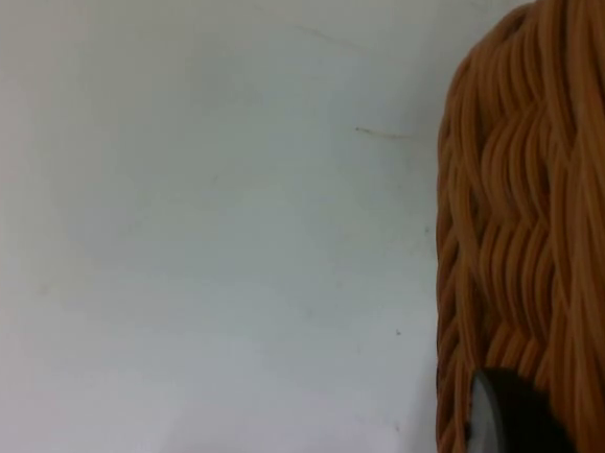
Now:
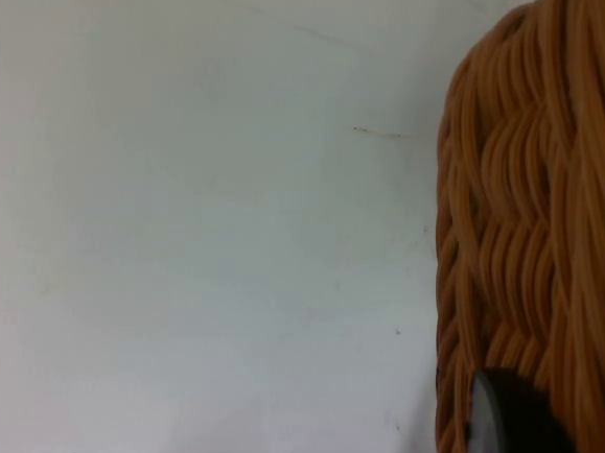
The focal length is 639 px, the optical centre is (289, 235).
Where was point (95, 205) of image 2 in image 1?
[95, 205]
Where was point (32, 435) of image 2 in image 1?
[31, 436]
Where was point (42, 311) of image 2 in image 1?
[41, 311]
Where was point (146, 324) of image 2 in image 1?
[146, 324]
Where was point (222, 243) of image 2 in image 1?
[222, 244]
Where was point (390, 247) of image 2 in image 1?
[390, 248]
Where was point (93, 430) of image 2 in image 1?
[92, 431]
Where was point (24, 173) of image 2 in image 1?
[24, 173]
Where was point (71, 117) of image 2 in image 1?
[71, 117]
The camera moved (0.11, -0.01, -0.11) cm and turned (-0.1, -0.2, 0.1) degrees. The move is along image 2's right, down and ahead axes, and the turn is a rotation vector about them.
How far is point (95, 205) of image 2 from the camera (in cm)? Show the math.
Same point in image 1: (95, 205)
Lens distortion: small
Without the rotation = (95, 205) rotated by (0.1, 0.2, -0.1) degrees = (97, 204)
Parallax in x = 97 − 95 = 2 px, too small to triangulate
Depth ≈ 33.8 cm
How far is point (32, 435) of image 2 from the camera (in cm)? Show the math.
Same point in image 1: (31, 436)
Lens distortion: small
Without the rotation = (31, 436) rotated by (0.1, 0.2, -0.1) degrees = (34, 435)
Parallax in x = 34 − 32 = 2 px, too small to triangulate
Depth ≈ 31.8 cm
